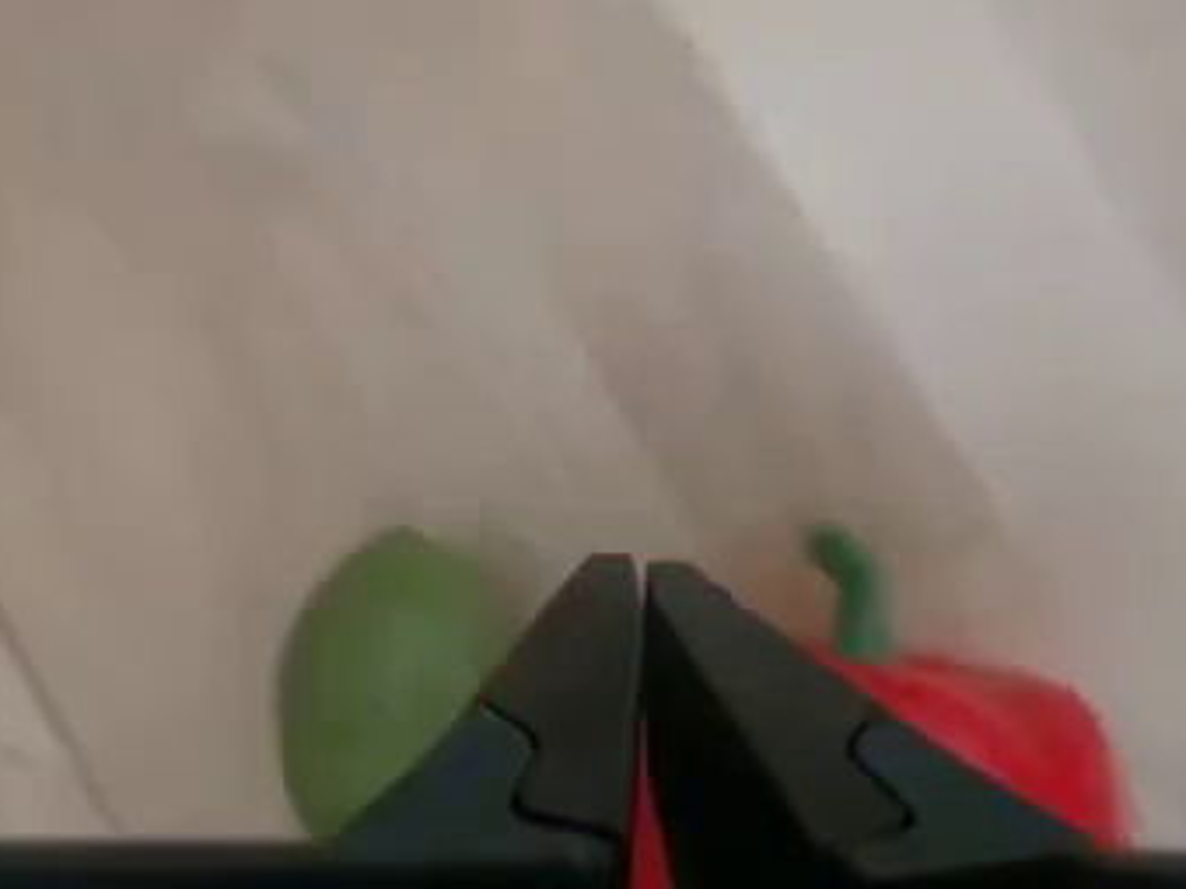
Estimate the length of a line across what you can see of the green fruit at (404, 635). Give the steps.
Real size ~ 4.7 cm
Edge pixels: (282, 759), (474, 566)
Size in the image = sqrt((474 - 282)**2 + (759 - 566)**2) = 272 px
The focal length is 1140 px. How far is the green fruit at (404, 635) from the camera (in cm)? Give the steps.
Distance = focal length * real size / size in the image = 1140 * 4.7 / 272 = 19.7 cm
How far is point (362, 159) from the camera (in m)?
0.231
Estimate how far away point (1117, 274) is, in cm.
19.9
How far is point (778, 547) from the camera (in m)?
0.213
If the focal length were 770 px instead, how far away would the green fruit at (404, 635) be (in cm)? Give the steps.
Distance = focal length * real size / size in the image = 770 * 4.7 / 272 = 13.3 cm
